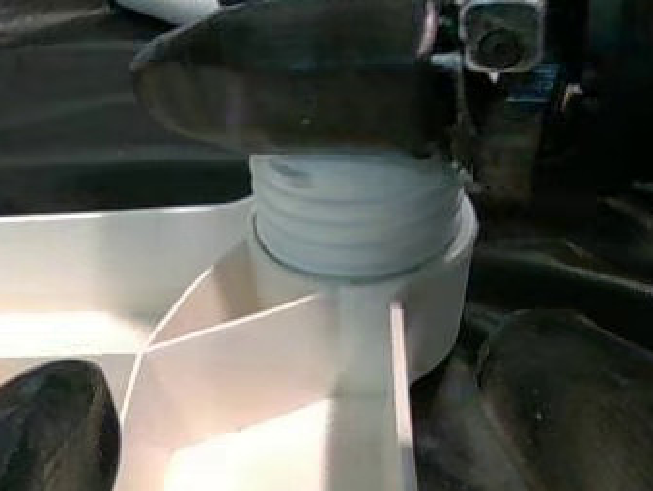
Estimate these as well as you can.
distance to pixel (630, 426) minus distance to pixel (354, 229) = -3.7 inches
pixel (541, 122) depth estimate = 4.8 inches
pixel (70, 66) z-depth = 13.7 inches
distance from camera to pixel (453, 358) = 7.8 inches
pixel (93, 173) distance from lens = 10.7 inches
